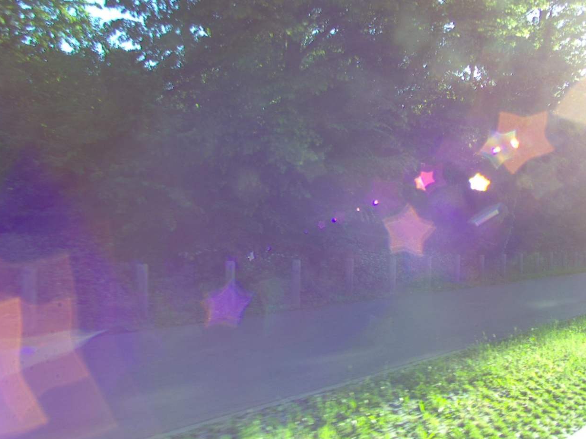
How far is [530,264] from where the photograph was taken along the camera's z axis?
19217mm

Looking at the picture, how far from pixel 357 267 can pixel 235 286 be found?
4.82 m

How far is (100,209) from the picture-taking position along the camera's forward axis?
8817 millimetres

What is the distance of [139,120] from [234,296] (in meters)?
3.38

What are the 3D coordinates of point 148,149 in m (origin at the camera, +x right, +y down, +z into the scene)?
(-2.67, -1.24, 8.69)

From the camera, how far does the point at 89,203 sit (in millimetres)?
9383

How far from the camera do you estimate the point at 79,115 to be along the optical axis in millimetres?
8553

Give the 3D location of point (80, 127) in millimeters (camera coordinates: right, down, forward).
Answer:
(-4194, -1737, 9300)

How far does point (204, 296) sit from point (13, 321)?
3089 mm

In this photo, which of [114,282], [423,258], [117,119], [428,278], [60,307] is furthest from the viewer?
[423,258]

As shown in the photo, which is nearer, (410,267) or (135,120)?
(135,120)

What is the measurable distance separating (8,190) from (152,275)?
3.71 m

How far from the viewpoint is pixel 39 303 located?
6.95 meters

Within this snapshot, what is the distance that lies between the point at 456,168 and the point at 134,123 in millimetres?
10240

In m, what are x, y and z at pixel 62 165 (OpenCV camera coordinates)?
(-3.79, -0.85, 7.72)

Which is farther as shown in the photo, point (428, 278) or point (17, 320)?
point (428, 278)

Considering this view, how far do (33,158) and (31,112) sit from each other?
2.88 ft

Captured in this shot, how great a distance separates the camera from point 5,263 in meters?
7.07

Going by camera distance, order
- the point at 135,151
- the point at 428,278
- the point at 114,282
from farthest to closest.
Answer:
the point at 428,278
the point at 135,151
the point at 114,282

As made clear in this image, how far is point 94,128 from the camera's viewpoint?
886cm

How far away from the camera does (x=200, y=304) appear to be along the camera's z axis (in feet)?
25.9

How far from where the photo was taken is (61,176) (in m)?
8.96
